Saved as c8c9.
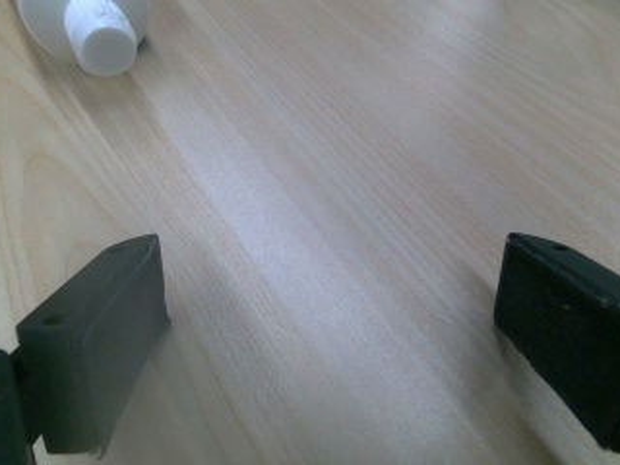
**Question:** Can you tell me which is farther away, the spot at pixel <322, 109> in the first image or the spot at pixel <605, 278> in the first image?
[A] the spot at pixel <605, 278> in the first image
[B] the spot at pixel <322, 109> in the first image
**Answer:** [B] the spot at pixel <322, 109> in the first image

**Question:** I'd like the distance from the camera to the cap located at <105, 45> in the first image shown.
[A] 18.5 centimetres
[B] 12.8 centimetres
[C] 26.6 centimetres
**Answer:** [B] 12.8 centimetres

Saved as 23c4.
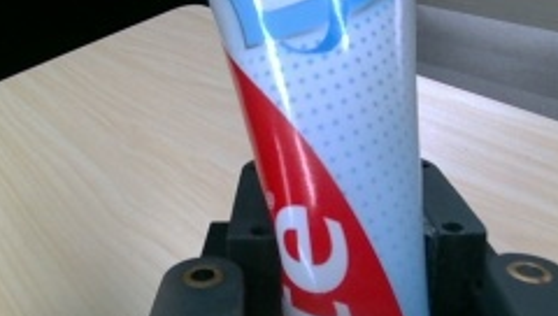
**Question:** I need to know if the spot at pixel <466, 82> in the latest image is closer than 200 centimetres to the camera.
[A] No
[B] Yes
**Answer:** [B] Yes

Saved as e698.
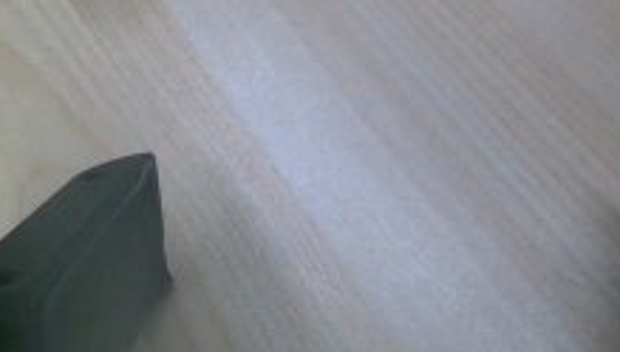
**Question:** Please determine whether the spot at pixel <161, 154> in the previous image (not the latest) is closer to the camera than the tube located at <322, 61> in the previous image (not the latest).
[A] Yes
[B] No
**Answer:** [B] No

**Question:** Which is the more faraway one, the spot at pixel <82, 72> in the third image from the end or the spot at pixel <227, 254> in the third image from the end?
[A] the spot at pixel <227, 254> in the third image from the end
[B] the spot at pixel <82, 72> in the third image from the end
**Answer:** [B] the spot at pixel <82, 72> in the third image from the end

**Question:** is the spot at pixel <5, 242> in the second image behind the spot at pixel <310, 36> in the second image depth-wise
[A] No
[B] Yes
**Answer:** [B] Yes

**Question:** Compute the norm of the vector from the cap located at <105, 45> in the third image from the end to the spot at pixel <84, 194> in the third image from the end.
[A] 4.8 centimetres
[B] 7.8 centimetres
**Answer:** [A] 4.8 centimetres

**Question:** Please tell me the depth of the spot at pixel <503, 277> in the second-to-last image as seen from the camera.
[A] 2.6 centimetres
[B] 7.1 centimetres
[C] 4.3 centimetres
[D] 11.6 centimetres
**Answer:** [B] 7.1 centimetres

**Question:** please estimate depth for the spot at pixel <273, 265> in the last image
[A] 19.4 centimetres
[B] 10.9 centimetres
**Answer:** [B] 10.9 centimetres

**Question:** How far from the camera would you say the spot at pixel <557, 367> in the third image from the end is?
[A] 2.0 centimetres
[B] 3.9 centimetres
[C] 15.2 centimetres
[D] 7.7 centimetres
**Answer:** [D] 7.7 centimetres

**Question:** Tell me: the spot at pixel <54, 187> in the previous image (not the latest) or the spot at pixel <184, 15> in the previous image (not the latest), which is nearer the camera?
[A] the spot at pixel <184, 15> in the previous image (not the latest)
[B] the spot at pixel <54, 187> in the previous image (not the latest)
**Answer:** [B] the spot at pixel <54, 187> in the previous image (not the latest)

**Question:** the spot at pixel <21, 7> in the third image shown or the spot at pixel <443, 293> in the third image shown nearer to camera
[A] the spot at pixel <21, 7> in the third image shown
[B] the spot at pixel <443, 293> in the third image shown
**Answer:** [B] the spot at pixel <443, 293> in the third image shown

